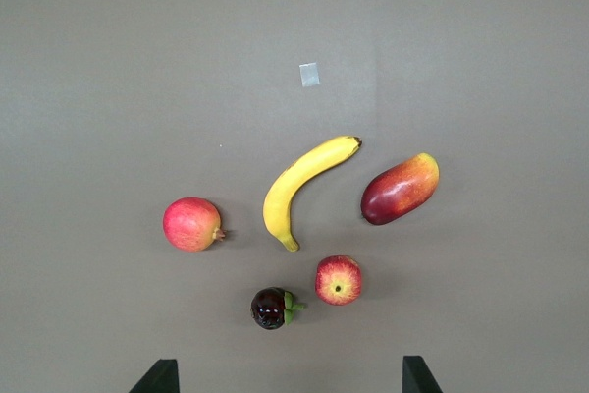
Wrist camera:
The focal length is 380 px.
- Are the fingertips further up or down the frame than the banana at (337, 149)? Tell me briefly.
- In the frame, the fingertips appear further down.
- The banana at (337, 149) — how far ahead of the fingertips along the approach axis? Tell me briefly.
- Around 14.6 in to go.
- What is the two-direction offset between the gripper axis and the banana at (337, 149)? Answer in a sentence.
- Aligning the claw with the banana at (337, 149) in the end effector's frame takes 1.5 in right and 5.1 in up.
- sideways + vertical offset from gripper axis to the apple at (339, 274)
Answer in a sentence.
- Aligning the claw with the apple at (339, 274) in the gripper frame takes 1.6 in right and 1.7 in down.
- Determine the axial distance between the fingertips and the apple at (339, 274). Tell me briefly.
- 14.3 in ahead.
